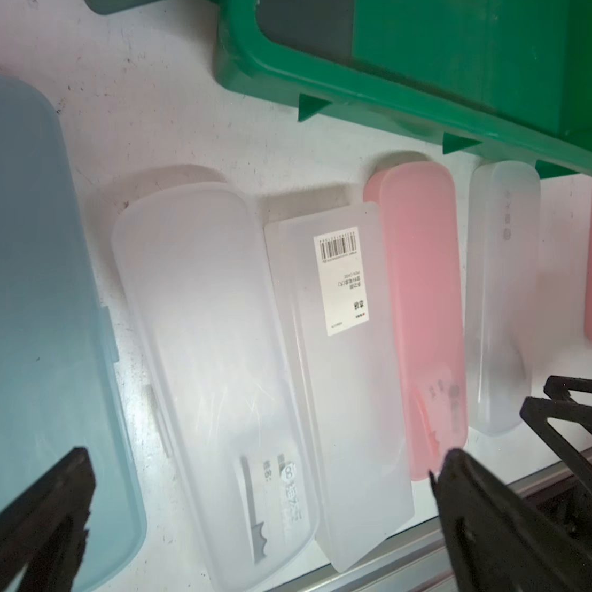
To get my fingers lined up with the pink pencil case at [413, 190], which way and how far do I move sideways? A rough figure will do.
Right by 10 cm

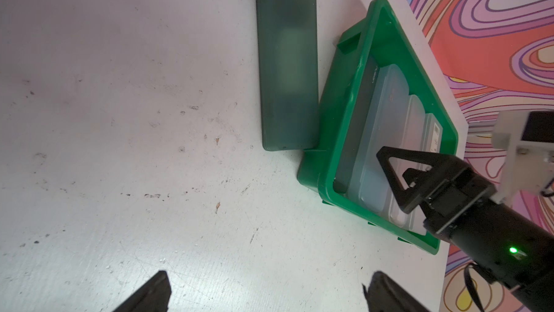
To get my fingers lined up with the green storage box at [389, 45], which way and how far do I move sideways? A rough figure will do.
Right by 17 cm

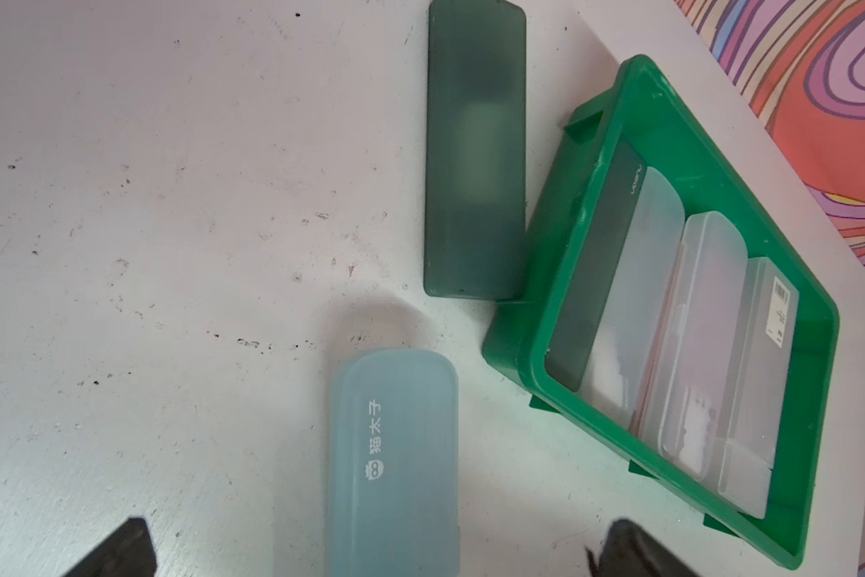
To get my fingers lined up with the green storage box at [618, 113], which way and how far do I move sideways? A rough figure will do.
Right by 17 cm

